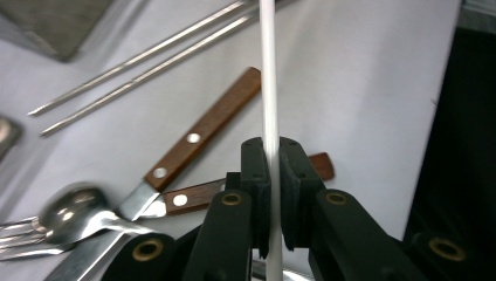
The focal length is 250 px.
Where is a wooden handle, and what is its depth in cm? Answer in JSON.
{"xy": [199, 194], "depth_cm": 14.1}
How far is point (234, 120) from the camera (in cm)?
16.4
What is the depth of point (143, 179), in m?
0.14
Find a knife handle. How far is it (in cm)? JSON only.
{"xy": [241, 91], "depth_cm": 15.9}
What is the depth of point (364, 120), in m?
0.16
